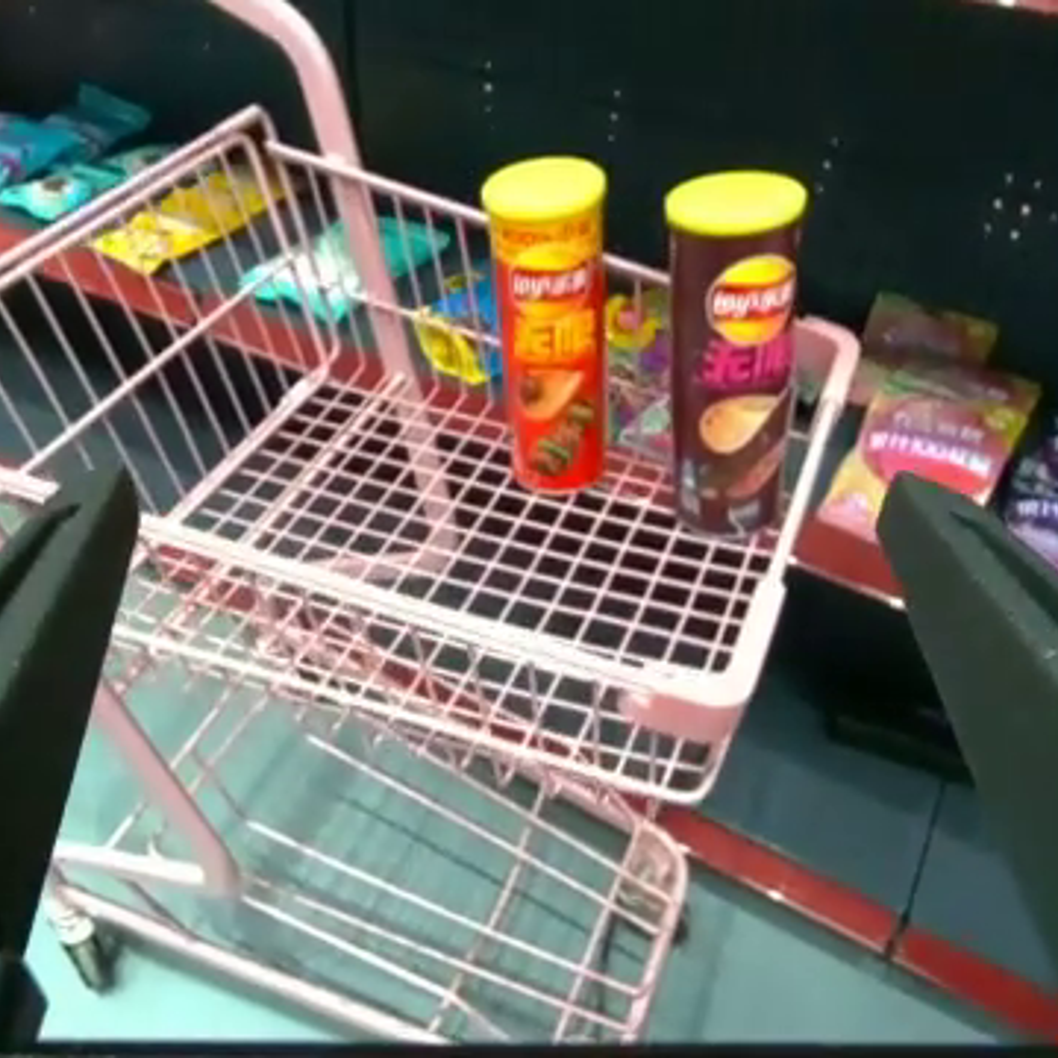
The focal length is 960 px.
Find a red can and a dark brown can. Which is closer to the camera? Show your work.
Red can: pixel (553, 324), depth ≈ 57.0 cm
Dark brown can: pixel (733, 336), depth ≈ 50.9 cm
Depths: 50.9 < 57.0
Closer: dark brown can
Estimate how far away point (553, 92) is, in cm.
96.6
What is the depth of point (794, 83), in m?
0.843
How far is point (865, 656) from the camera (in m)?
1.120
